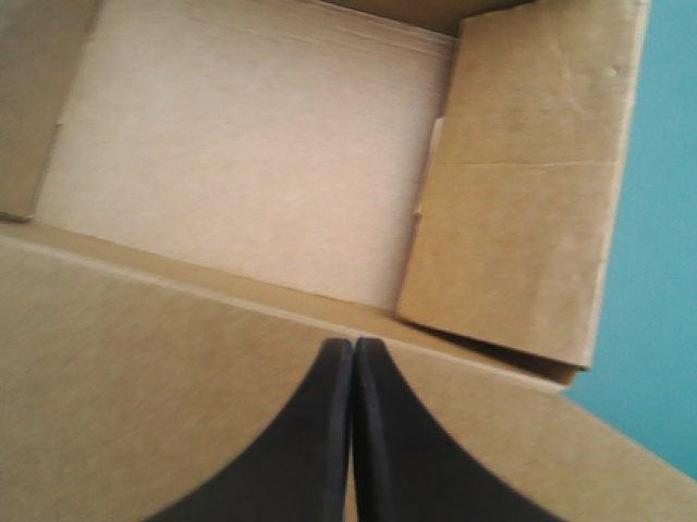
the point at <350, 356> further than 0.07 m from cam
yes
the point at <373, 219> further than 0.41 m from cam
no
the point at <693, 439> further than 0.4 m from cam
no
the point at <469, 133> further than 0.2 m from cam
yes
the point at <638, 357> further than 0.45 m from cam
no
the point at <137, 223> further than 0.59 m from cam
no
